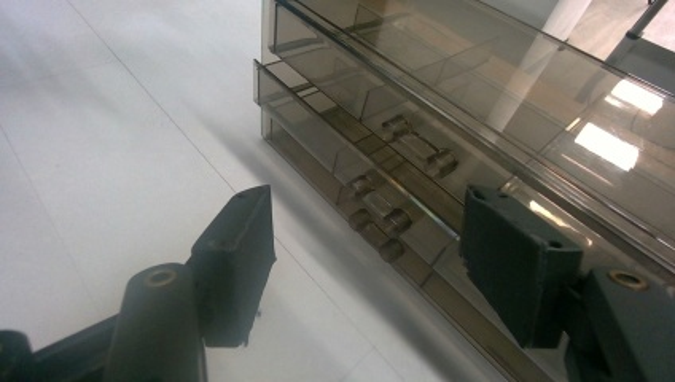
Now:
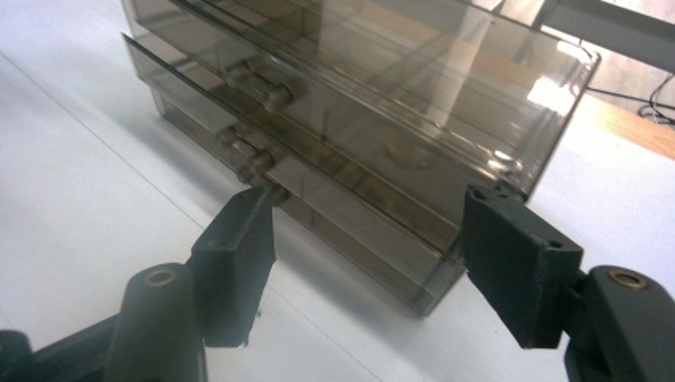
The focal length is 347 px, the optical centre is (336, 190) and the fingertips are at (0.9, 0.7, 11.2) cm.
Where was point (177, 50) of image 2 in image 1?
[301, 76]
